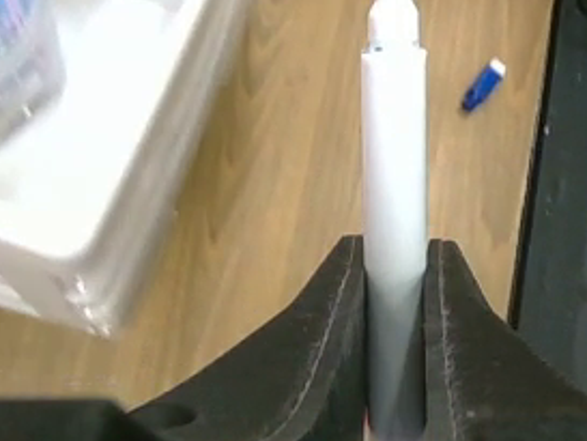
the surface at 330,306 observed depth - 111 mm.
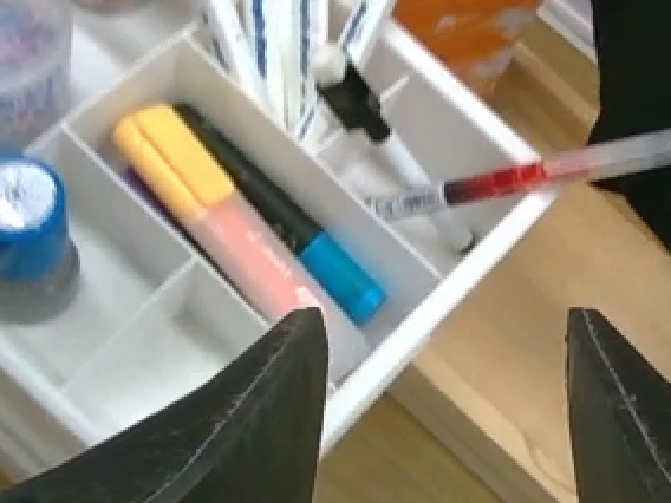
the surface at 29,416 observed depth - 329 mm.
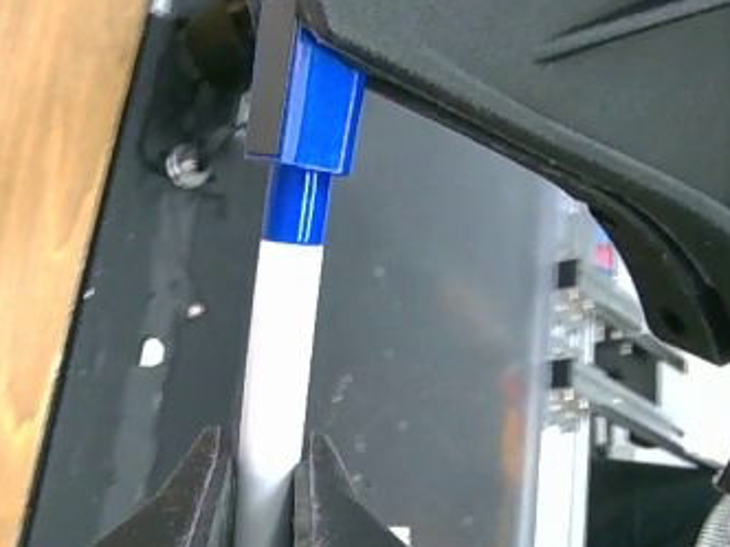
the surface at 135,486 observed depth - 506 mm.
